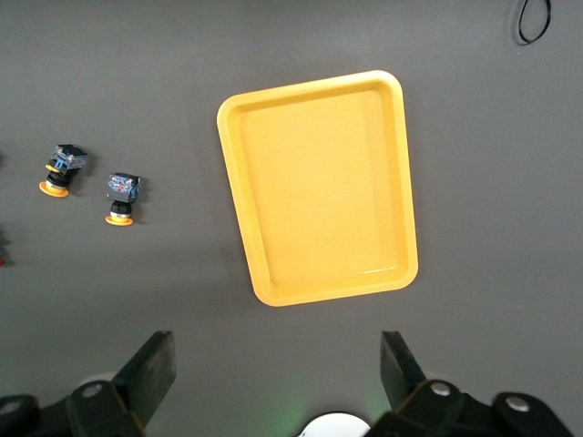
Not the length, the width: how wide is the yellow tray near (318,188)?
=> 0.265 meters
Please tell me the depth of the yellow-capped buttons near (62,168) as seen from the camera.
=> 0.527 meters
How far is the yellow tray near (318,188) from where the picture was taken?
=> 0.552 meters
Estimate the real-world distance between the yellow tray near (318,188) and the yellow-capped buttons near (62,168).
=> 0.389 meters
